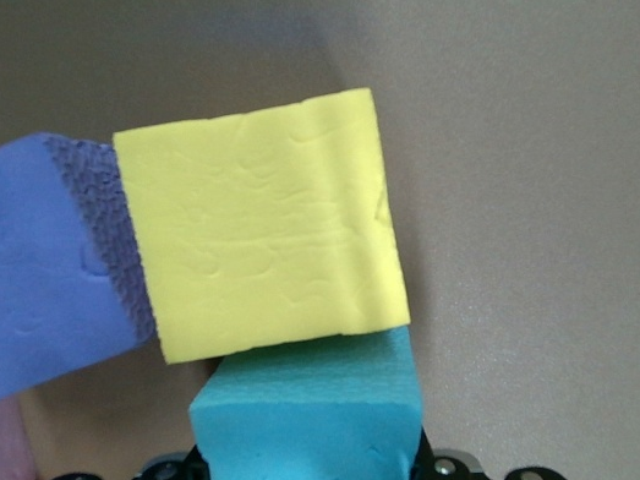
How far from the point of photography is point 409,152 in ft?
0.555

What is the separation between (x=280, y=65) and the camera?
17.0 centimetres

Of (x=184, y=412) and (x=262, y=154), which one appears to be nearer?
(x=262, y=154)

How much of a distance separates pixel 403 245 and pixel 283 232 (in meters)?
0.070

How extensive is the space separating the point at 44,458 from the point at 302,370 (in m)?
0.136

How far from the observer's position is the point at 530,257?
0.169 meters

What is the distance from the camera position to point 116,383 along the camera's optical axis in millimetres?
188

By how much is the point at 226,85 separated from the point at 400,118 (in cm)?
6.3

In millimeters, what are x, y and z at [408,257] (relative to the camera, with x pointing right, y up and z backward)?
(33, -7, -173)

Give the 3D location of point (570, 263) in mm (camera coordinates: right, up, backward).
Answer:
(92, -9, -168)

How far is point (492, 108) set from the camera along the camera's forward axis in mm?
165

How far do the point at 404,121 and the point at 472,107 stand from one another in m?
0.025

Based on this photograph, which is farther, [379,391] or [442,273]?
[442,273]

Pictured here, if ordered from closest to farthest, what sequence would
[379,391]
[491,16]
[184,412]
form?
[379,391] < [491,16] < [184,412]

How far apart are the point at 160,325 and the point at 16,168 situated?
0.052 m

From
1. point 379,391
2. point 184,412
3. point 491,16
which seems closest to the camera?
point 379,391

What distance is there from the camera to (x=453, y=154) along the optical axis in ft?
0.551

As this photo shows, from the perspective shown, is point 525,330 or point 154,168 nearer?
point 154,168

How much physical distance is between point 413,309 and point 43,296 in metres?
0.117

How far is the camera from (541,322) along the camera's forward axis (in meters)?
0.171

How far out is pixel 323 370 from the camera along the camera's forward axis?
126 mm

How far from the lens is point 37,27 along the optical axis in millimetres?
176

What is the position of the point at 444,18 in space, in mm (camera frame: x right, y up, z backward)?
(44, 77, -164)
